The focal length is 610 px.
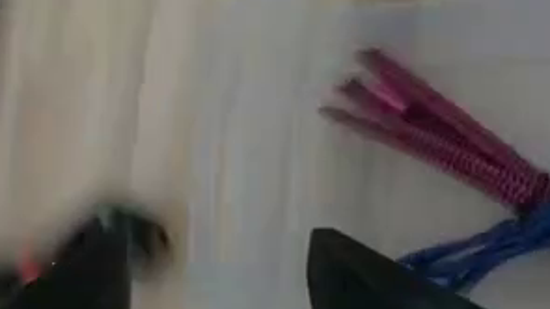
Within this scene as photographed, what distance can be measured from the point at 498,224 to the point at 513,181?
1.9 centimetres

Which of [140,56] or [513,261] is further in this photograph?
[140,56]

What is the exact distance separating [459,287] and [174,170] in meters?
0.142

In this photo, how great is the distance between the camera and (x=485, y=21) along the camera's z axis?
0.263m

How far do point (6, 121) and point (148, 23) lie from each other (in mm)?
116

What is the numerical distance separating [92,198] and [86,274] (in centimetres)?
25.7

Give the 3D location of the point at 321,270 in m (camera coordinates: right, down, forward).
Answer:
(0.007, 0.019, 0.103)

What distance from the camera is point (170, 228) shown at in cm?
30.5

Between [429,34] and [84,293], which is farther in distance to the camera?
[429,34]

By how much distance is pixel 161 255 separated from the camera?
305mm

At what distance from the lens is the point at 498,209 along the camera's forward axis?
253 mm

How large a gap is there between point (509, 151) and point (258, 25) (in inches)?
5.00

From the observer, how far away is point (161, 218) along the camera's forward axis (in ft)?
1.008

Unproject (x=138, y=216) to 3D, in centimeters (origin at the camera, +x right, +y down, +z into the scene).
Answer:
(-7.3, 3.3, 31.3)

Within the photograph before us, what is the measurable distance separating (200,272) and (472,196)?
12.8cm

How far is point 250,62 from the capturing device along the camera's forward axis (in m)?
0.299

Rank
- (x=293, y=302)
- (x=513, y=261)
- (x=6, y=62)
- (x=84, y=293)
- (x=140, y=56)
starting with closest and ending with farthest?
1. (x=84, y=293)
2. (x=513, y=261)
3. (x=293, y=302)
4. (x=140, y=56)
5. (x=6, y=62)

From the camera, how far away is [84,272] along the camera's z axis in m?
0.080

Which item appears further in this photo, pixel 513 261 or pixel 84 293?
pixel 513 261

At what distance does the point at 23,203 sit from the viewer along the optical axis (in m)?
0.344

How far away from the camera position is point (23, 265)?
337 mm

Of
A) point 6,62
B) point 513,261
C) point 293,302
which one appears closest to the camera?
point 513,261

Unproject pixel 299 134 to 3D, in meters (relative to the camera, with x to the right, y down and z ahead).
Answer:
(0.010, -0.009, 0.286)
